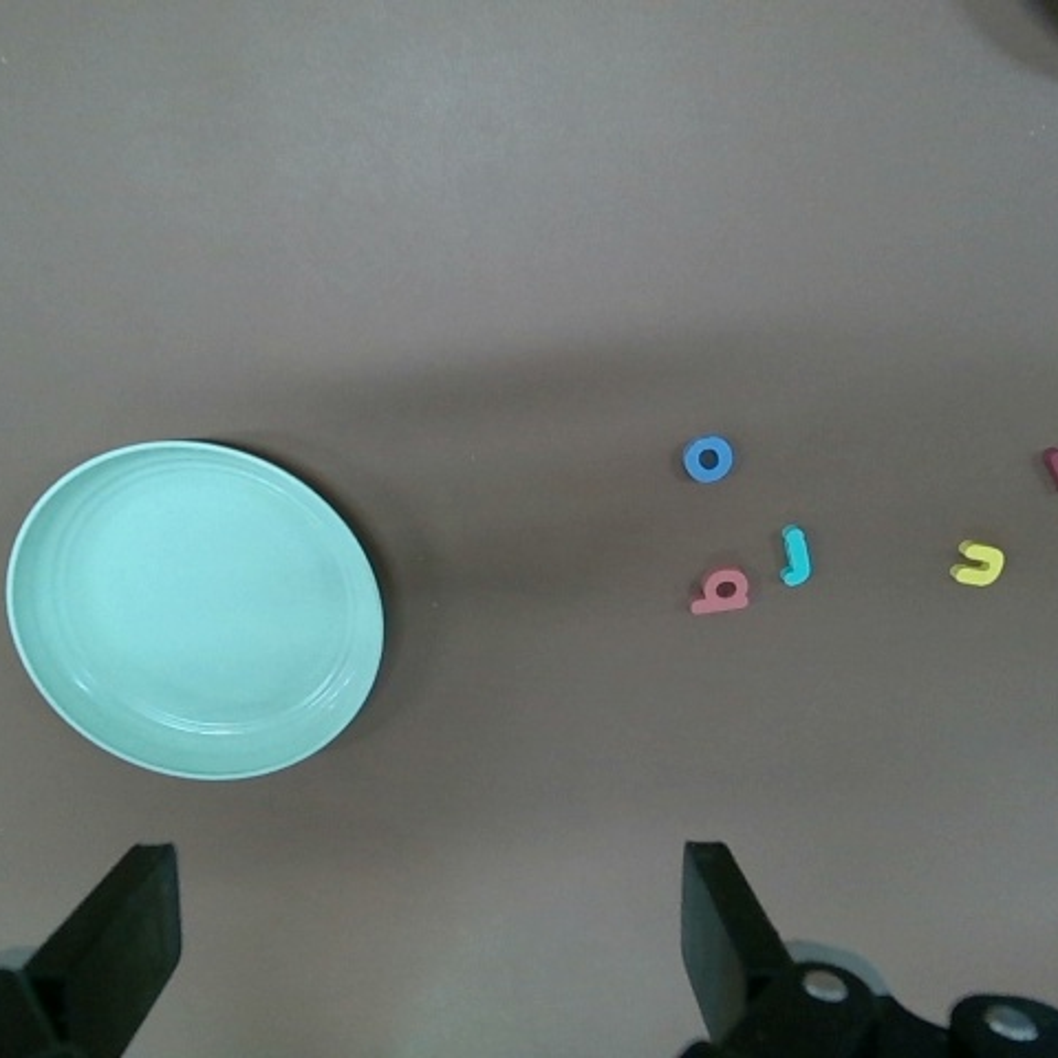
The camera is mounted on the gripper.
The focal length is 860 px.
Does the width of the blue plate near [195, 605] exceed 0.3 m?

No.

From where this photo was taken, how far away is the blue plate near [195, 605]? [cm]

Around 47.2 cm.

